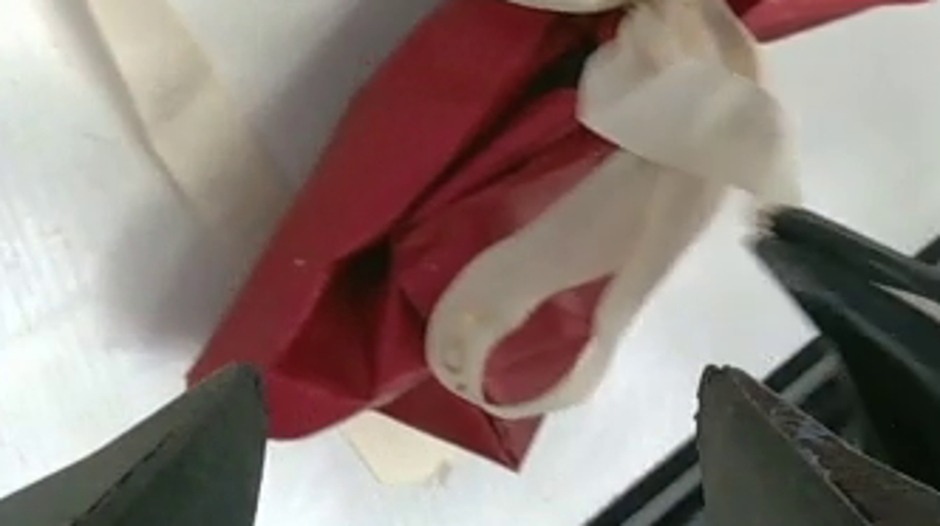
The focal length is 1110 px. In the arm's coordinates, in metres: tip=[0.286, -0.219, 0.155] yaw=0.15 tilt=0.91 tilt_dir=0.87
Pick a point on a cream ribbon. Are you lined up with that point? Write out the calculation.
Cream ribbon: pixel (669, 91)
Going straight down, the gripper lands at: (31, 188)
Error right in the picture ≈ 0.111 m
Error up in the picture ≈ 0.021 m
Picture right, in the arm's axes = (cos(yaw), sin(yaw)) = (cos(0.15), sin(0.15)) = (0.989, 0.149)
Picture up, in the arm's axes = (-sin(yaw), cos(yaw)) = (-0.149, 0.989)
Move = error right * picture right + error up * picture up = 0.111 * (0.989, 0.149) + 0.021 * (-0.149, 0.989) = (0.107, 0.037) m
Target = tip + move = (0.286, -0.219) + (0.107, 0.037) = (0.393, -0.182) m
Distance to move = sqrt(0.107^2 + 0.037^2) = 0.113 m
Lined up (within 0.02 m)? 0.113 >= 0.02, so no
